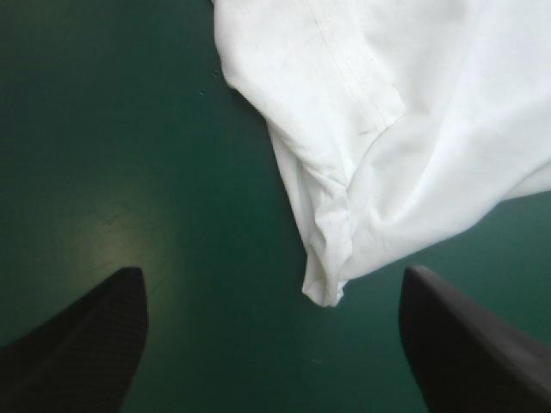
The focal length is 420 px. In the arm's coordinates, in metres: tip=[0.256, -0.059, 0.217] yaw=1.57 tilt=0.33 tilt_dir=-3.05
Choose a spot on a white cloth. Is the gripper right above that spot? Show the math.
White cloth: pixel (406, 109)
Where the gripper would land: (281, 228)
Gap right in the picture ≈ 0.077 m
Gap up in the picture ≈ 0.070 m
Picture right, in the arm's axes = (cos(yaw), sin(yaw)) = (cos(1.57), sin(1.57)) = (0.001, 1.000)
Picture up, in the arm's axes = (-sin(yaw), cos(yaw)) = (-1.000, 0.001)
Move = gap right × picture right + gap up × picture up = 0.077 × (0.001, 1.000) + 0.070 × (-1.000, 0.001) = (-0.070, 0.077) m
Target = tip + move = (0.256, -0.059) + (-0.070, 0.077) = (0.186, 0.018) m
Distance to move = √((-0.070)² + 0.077²) = 0.104 m
Lined up (within 0.02 m)? 0.104 ≥ 0.02, so no
